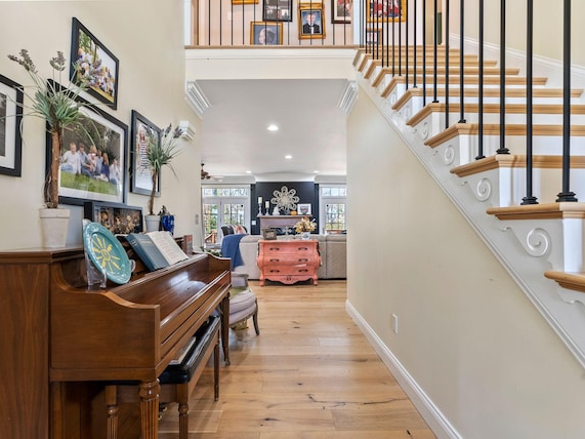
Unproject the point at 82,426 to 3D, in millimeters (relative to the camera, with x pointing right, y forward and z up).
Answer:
(-752, 1098, -739)

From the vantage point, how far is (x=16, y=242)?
1111mm

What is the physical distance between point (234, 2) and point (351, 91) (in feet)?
6.66

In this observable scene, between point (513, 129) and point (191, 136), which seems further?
point (191, 136)

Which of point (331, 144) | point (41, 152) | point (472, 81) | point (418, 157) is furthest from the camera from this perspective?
point (331, 144)

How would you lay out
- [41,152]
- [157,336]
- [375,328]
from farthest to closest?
[375,328] > [41,152] > [157,336]

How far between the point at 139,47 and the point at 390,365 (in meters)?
2.77

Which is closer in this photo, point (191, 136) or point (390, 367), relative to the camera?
point (390, 367)

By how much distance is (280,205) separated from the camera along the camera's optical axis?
390 inches

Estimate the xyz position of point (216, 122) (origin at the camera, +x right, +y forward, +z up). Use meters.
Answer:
(-1.08, 4.38, 1.37)

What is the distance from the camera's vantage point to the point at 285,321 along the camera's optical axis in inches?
130

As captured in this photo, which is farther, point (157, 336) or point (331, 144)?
point (331, 144)

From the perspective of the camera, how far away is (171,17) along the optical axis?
8.75 feet

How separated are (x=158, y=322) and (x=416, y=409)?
1566 mm

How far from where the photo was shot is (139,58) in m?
2.08

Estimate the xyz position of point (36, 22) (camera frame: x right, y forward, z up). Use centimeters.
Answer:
(-103, 123, 79)

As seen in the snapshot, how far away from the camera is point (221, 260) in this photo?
2.29 m

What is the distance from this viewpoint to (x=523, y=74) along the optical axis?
2.45 m

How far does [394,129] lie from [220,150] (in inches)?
186

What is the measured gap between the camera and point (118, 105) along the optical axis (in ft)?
5.91

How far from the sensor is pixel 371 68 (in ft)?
7.94

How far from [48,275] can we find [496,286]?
1490 mm

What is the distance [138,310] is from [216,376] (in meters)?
1.10
